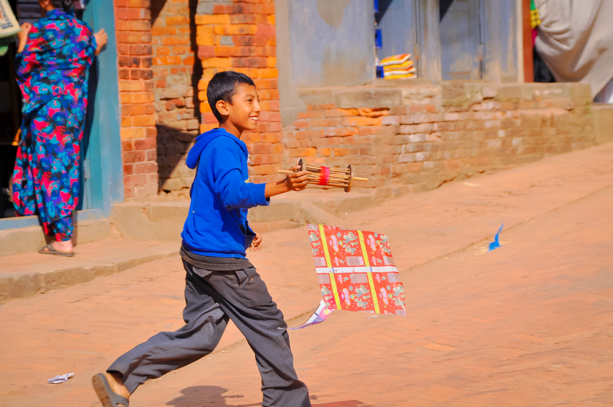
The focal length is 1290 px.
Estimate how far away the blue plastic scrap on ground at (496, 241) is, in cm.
1320.3
